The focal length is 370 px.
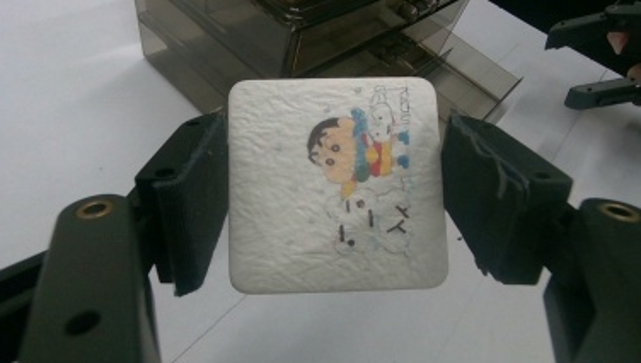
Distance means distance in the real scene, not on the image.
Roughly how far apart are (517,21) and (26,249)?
0.544 m

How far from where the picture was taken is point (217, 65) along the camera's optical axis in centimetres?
20.5

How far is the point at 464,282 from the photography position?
0.737 feet

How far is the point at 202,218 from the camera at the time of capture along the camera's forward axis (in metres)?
0.078

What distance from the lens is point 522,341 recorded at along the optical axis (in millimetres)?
212

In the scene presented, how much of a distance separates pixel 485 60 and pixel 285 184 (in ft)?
0.995

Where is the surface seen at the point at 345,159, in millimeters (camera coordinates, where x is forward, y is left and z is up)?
(93, -6, 6)

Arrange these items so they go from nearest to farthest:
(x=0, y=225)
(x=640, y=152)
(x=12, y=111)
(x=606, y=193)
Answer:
1. (x=0, y=225)
2. (x=12, y=111)
3. (x=606, y=193)
4. (x=640, y=152)

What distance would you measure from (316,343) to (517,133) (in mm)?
255

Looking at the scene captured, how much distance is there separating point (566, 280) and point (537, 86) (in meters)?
0.381

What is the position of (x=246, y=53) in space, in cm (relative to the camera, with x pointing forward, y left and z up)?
(18.2, 3.7, 6.4)

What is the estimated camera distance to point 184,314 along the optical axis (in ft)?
0.580

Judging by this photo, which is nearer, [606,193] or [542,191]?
[542,191]

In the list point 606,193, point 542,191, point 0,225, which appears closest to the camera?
point 542,191

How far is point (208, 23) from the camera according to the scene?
19.0cm

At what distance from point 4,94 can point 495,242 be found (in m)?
0.281

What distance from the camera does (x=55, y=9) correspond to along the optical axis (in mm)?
277

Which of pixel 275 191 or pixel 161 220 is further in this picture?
pixel 275 191

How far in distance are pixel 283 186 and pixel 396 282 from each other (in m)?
0.036

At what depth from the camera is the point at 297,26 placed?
154 millimetres

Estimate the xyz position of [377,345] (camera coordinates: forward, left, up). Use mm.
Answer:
(191, -29, -84)

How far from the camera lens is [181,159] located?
0.075 meters

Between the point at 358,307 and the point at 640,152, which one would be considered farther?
the point at 640,152
